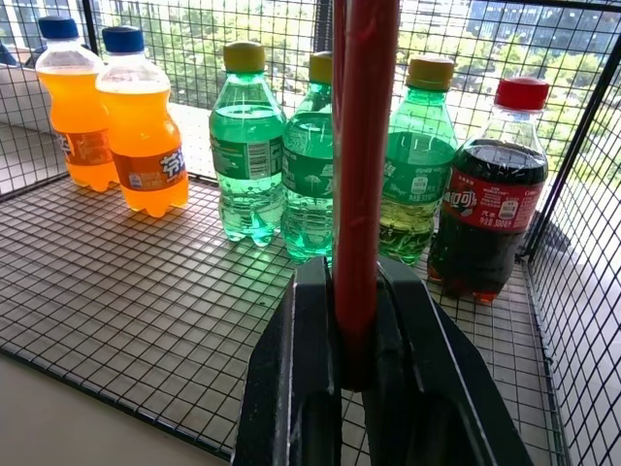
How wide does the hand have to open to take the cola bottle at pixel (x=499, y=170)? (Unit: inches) 2.2 inches
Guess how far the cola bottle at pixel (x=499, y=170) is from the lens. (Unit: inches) 9.5 inches
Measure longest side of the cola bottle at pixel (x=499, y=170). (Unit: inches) 6.2 inches
